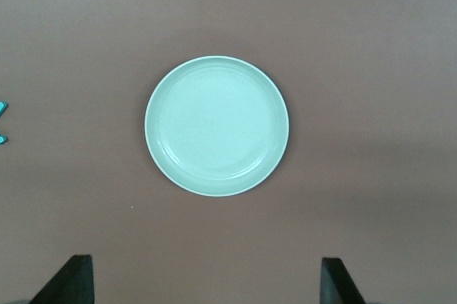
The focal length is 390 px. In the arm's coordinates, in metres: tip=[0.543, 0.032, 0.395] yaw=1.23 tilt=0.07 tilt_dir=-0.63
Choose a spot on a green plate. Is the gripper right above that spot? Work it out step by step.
Green plate: at (217, 126)
Going straight down, the gripper lands at: (231, 117)
Error right in the picture ≈ -0.021 m
Error up in the picture ≈ -0.014 m
Picture right, in the arm's axes = (cos(yaw), sin(yaw)) = (cos(1.23), sin(1.23)) = (0.334, 0.942)
Picture up, in the arm's axes = (-sin(yaw), cos(yaw)) = (-0.942, 0.334)
Move = error right · picture right + error up · picture up = -0.021 · (0.334, 0.942) + (-0.014) · (-0.942, 0.334) = (0.006, -0.024) m
Target = tip + move = (0.543, 0.032) + (0.006, -0.024) = (0.549, 0.008) m
Length of the move = √(0.006² + (-0.024)²) = 0.025 m
Lined up (within 0.02 m)? 0.025 ≥ 0.02, so no
